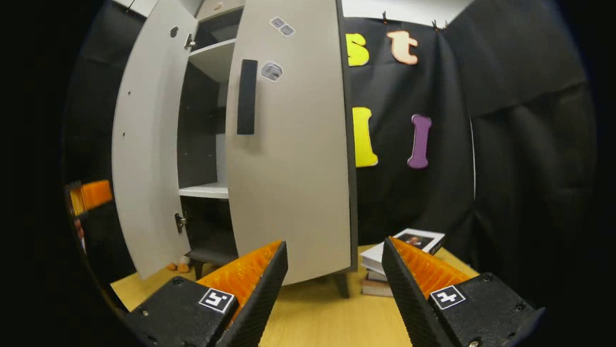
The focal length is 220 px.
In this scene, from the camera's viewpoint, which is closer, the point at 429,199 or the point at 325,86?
the point at 325,86

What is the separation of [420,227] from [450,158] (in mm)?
438

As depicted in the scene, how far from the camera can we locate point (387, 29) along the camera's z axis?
2.834ft

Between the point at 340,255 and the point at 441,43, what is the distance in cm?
138.9

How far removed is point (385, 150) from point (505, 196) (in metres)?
0.691

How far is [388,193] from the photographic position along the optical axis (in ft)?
3.101

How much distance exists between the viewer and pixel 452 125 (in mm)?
893

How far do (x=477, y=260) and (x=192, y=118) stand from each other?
5.068ft

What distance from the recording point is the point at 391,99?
0.907 m

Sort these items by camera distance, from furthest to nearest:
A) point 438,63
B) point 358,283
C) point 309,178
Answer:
point 438,63 → point 358,283 → point 309,178

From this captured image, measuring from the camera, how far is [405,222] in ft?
3.144

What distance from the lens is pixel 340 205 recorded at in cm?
40.8

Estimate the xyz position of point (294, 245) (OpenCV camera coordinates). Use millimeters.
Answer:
(-26, 146, 364)

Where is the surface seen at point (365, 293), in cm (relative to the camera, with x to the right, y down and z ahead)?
(13.4, 34.1, 43.3)

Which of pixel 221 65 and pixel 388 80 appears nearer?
pixel 221 65

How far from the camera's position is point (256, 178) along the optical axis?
33.9 centimetres

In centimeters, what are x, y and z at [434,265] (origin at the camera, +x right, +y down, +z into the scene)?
(7.0, 6.1, 9.4)

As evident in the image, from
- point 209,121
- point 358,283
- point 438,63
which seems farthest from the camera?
point 438,63

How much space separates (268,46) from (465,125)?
1.081 meters

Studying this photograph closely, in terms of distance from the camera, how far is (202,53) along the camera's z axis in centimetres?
42.7

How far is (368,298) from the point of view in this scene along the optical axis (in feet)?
1.368

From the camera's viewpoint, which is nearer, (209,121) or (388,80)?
(209,121)

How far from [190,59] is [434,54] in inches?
47.74
